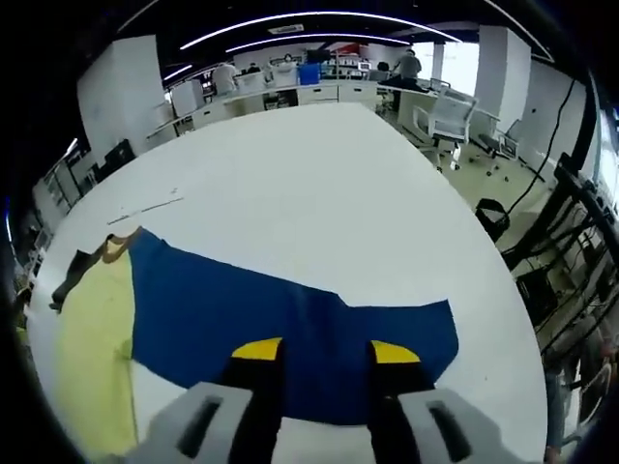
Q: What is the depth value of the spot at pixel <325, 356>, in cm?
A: 12.9 cm
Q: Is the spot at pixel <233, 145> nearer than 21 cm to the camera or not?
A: no
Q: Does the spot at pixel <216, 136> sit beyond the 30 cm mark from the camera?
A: yes
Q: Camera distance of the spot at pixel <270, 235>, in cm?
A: 21.5 cm
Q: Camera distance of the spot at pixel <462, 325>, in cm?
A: 13.5 cm
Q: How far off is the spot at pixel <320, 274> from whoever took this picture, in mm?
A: 181 mm
